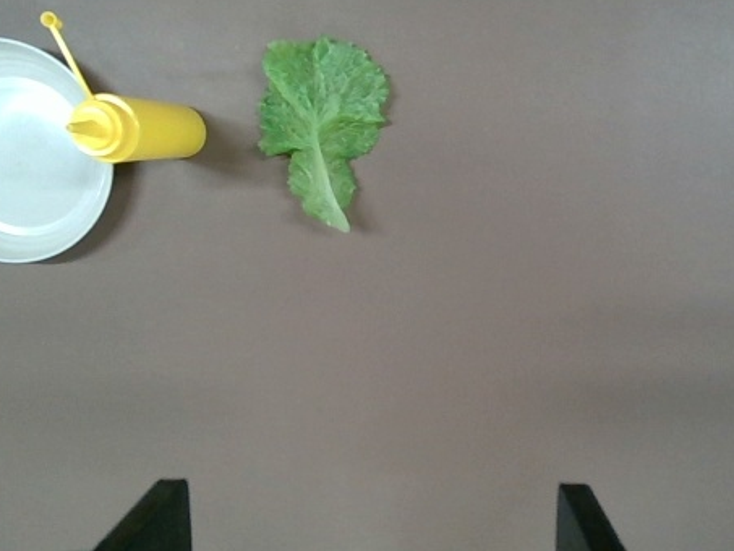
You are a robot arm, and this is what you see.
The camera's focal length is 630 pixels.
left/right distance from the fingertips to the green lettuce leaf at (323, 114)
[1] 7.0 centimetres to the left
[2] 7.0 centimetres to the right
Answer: [1] 7.0 centimetres to the left
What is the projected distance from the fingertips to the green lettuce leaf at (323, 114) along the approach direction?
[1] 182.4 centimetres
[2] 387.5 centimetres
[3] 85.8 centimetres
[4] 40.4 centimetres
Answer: [4] 40.4 centimetres
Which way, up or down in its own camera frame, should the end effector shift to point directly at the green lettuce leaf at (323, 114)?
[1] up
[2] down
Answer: [1] up
